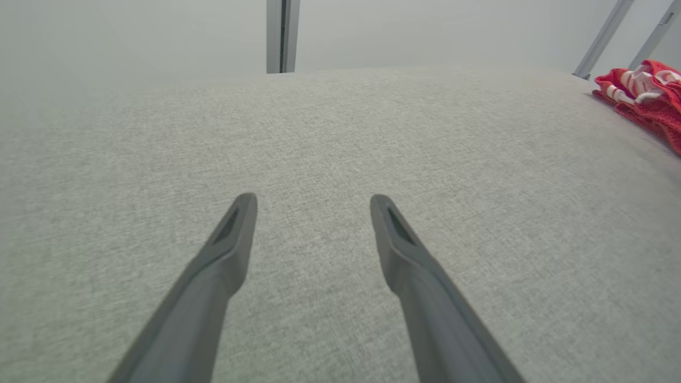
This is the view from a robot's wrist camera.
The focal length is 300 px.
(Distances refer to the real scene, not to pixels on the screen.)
| the spot at pixel (415, 71) to the spot at pixel (184, 264) straight line | 12.5 inches |
| farther from lens, the spot at pixel (300, 284) or the spot at pixel (296, 119) | The spot at pixel (296, 119) |
| closest between the spot at pixel (485, 286) and the spot at pixel (415, 71) | The spot at pixel (485, 286) |
| distant one of the spot at pixel (184, 264), the spot at pixel (462, 265) | The spot at pixel (462, 265) |
| the spot at pixel (31, 296) distance from lens | 4.2 inches |
